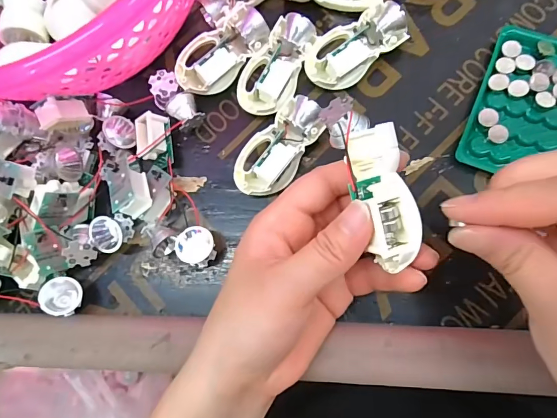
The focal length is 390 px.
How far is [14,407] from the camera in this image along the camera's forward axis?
22.64 inches

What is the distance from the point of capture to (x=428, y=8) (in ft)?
0.849

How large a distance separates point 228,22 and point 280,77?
52 millimetres

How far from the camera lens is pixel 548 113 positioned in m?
0.232

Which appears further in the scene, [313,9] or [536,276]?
[313,9]

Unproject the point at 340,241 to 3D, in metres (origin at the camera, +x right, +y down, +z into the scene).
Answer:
(0.027, 0.014, 0.168)

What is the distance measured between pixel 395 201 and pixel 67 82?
0.184 meters

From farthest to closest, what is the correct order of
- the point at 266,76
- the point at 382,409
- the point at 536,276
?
the point at 382,409 > the point at 266,76 > the point at 536,276

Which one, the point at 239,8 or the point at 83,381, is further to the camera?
the point at 83,381

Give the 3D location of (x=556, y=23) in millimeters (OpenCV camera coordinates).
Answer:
(177, -118, 245)

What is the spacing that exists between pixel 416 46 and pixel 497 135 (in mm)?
79

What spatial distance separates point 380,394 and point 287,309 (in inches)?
7.20

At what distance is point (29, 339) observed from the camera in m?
0.243

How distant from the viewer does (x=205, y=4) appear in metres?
0.254

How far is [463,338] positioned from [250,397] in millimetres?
121

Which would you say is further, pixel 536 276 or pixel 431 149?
pixel 431 149

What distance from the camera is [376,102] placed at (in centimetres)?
25.4

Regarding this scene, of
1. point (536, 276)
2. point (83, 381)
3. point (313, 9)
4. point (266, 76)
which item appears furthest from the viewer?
point (83, 381)

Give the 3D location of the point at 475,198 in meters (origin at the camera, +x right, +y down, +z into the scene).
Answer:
(0.075, -0.004, 0.147)

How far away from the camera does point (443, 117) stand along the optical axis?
0.246m

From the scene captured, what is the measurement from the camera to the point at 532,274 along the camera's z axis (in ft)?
0.475

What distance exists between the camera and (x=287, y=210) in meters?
0.188

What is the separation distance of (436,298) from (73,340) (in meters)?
0.223
